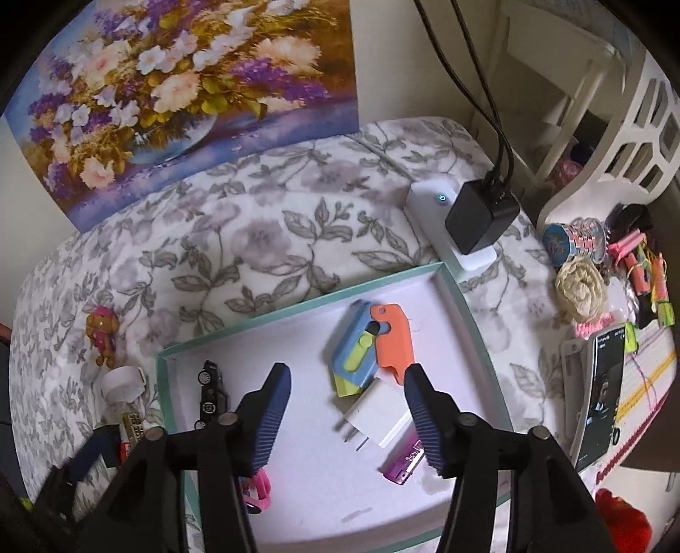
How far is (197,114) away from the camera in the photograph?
252 millimetres

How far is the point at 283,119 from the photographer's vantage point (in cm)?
29.9

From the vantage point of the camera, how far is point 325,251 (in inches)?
10.57

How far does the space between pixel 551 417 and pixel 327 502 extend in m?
0.242

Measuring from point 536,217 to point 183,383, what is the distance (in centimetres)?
51.1

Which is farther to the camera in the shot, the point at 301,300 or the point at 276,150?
the point at 276,150

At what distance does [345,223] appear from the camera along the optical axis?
279mm

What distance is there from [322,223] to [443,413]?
9.60 inches

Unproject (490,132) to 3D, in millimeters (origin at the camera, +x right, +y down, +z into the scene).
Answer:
(270, -309, 355)

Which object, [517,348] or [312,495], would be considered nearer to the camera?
[312,495]

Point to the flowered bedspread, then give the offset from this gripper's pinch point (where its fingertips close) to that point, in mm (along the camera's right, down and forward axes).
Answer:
(264,238), offset (-91, -105, 148)

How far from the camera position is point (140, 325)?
248 millimetres

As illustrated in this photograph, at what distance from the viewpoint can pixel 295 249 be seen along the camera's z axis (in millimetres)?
270

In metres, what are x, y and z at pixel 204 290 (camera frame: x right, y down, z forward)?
(-0.154, -0.011, 0.259)

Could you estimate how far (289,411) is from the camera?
21.2cm

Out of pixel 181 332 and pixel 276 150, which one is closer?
pixel 181 332

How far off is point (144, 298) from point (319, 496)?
0.298 metres

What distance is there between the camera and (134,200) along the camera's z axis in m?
0.328
